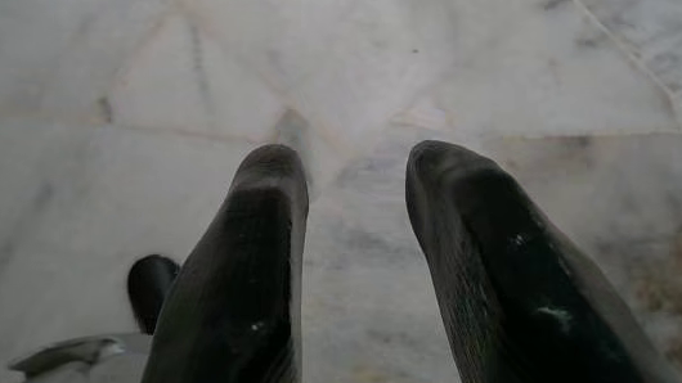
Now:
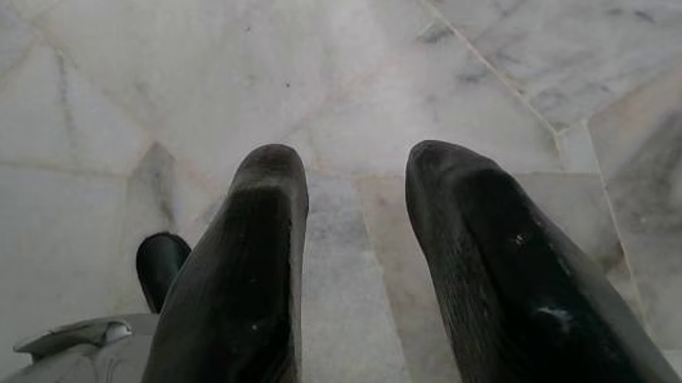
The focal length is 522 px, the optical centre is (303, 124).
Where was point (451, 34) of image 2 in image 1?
out of view
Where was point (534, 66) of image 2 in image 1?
[649, 30]
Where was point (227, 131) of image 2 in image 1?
[358, 96]
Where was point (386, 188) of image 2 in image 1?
[514, 150]
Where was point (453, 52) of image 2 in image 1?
[571, 17]
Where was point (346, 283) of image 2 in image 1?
hidden
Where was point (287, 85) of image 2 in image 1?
[414, 51]
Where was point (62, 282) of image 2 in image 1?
hidden
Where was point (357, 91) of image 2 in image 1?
[480, 57]
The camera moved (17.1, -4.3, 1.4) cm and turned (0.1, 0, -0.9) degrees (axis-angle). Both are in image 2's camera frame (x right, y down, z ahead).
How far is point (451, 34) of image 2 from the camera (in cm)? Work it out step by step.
Match in image 1: out of view, so can't triangulate
Depth by eye ≈ 70.9 cm
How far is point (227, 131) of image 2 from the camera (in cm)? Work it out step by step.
Match in image 1: (358, 96)
Lens distortion: small
Corrected for the turn = (358, 96) rotated by (-0.1, 0, 0.9) degrees = (358, 98)
Disparity in x = 358 - 227 = 131 px
Pixels from centre = 358 - 303 = 55 px
Depth = (focal length * move right - pixels from centre * move ahead) / disparity = (522 * 17.1 - 55 * 1.4) / 131 = (8926.2 - 77) / 131 = 8849.2 / 131 = 67.6 cm
